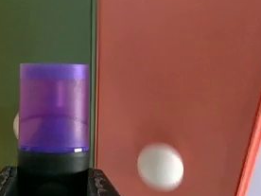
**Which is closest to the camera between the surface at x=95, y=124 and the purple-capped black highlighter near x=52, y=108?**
the purple-capped black highlighter near x=52, y=108

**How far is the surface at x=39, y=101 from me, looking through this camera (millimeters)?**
129 millimeters

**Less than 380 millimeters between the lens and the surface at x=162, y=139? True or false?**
true

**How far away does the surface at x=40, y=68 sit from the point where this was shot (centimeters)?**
12.9 centimeters

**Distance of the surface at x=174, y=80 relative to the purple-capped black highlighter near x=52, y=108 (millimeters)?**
58 millimeters

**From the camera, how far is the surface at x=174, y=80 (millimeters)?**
164 millimeters

